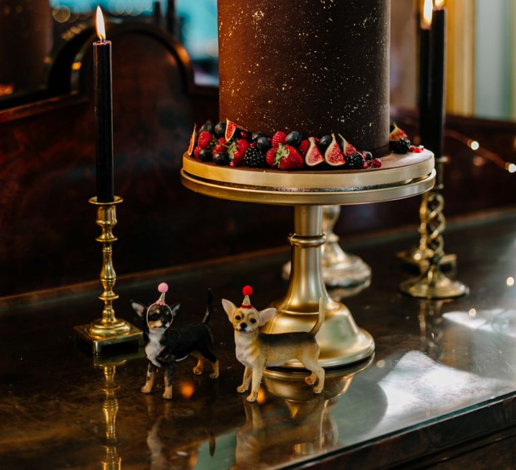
The cake stand base at column 308, row 298 is at a depth of 5.6 ft.
Measured from the camera, the black taper candle at column 104, row 121 is 5.5 ft away.
Measured from the camera, the gold cake stand at column 312, row 235 is 5.6 ft away.
The brass candlestick holder at column 108, row 280 appears at a camera distance of 5.7 ft.
The distance from the brass candlestick holder at column 108, row 280 to the cake stand plate rim at column 308, row 196 is 1.1 ft.
